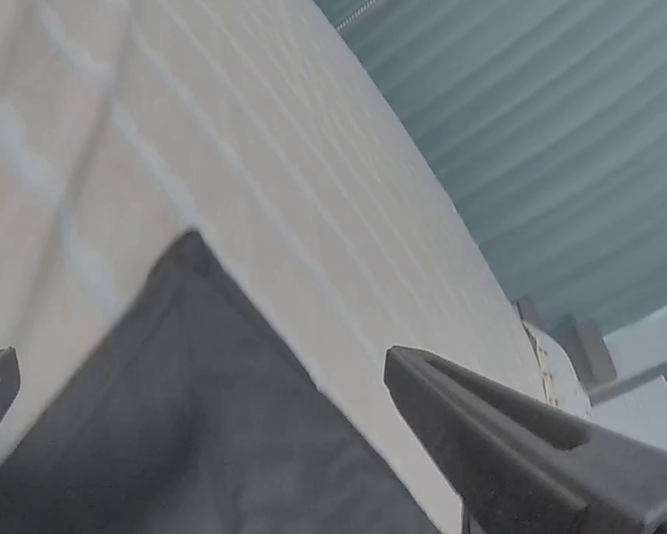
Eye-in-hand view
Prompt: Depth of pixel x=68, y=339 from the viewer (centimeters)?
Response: 13.2

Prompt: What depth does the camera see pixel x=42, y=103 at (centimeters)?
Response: 14.4

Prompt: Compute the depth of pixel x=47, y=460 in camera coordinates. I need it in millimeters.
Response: 109

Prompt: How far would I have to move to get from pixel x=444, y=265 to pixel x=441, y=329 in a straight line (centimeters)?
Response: 20.3

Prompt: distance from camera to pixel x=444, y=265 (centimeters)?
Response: 74.0

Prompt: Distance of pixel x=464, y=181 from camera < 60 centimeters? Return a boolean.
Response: False

